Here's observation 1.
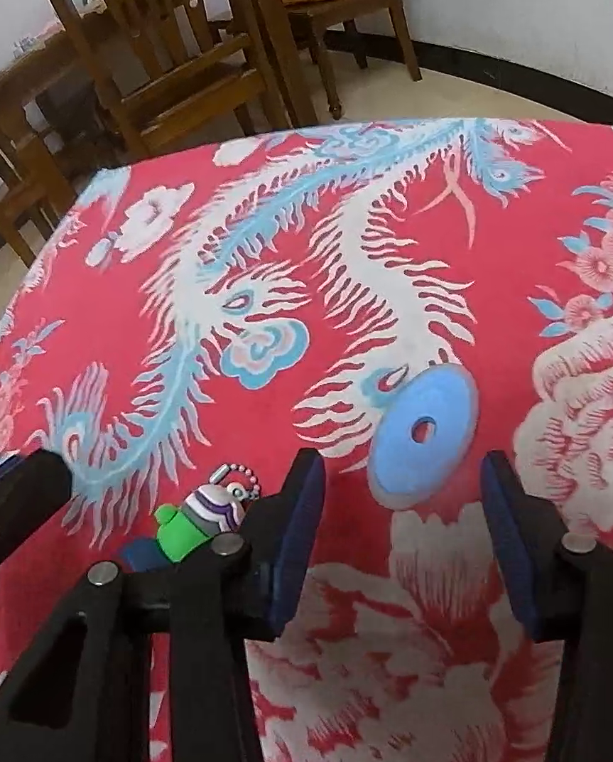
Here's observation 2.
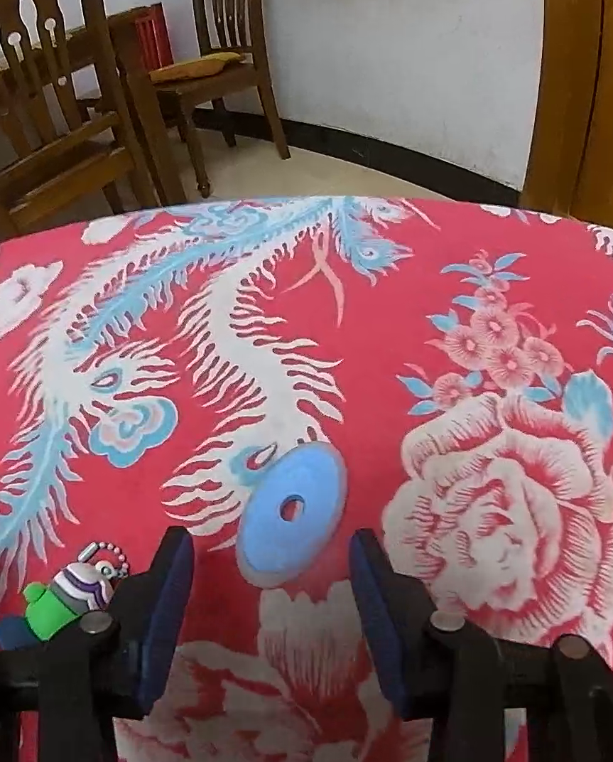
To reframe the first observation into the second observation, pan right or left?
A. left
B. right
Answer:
B. right
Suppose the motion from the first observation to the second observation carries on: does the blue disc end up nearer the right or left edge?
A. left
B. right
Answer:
A. left
